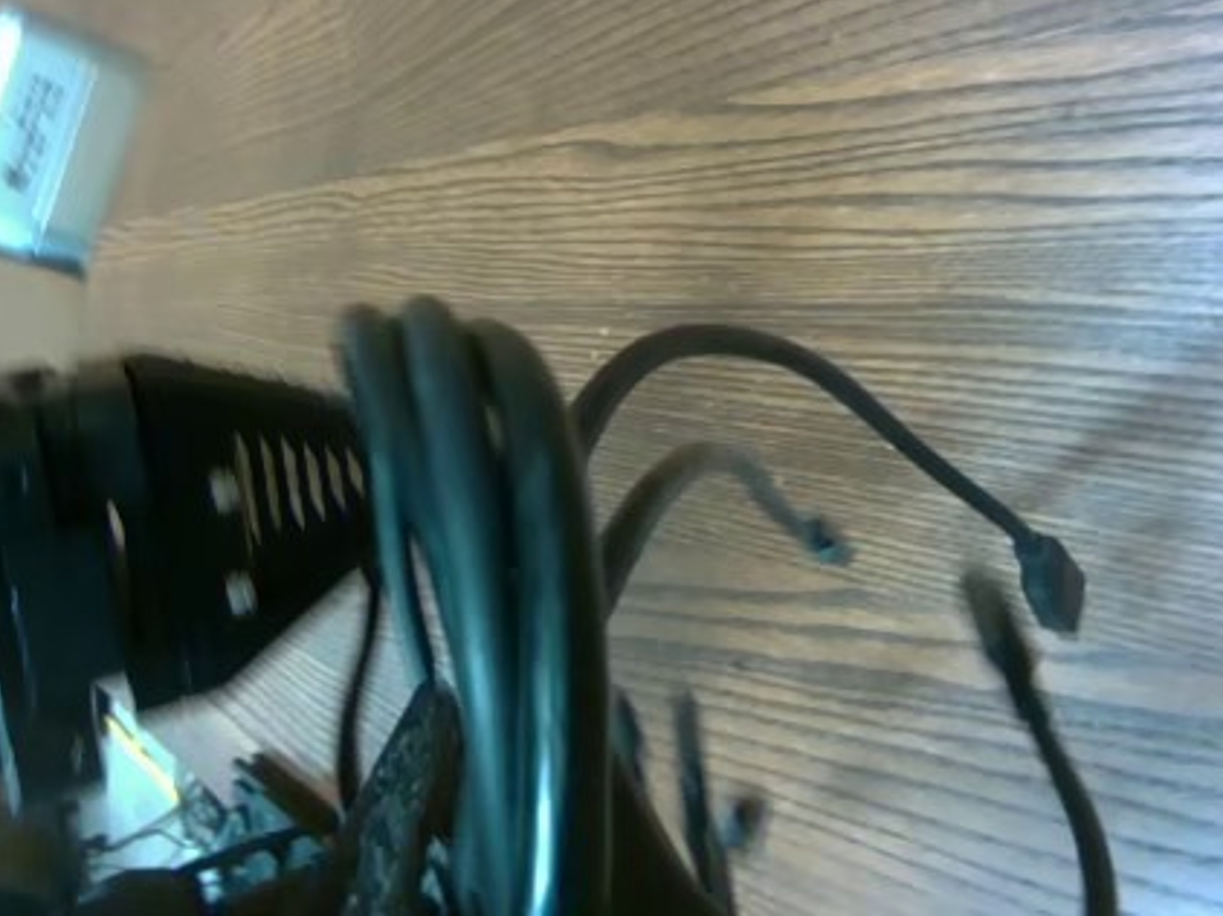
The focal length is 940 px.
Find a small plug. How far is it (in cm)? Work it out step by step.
Pixel: (1053, 581)
Endpoints: (1032, 541), (1076, 629)
Apparent size = √((1076 − 1032)² + (629 − 541)²) = 98 px
Physical size ≈ 2.5 cm
Distance = focal length × physical size / apparent size = 940 × 2.5 / 98 = 24.0 cm
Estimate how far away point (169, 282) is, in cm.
73.6
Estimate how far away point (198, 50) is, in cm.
69.3
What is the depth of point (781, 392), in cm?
31.9
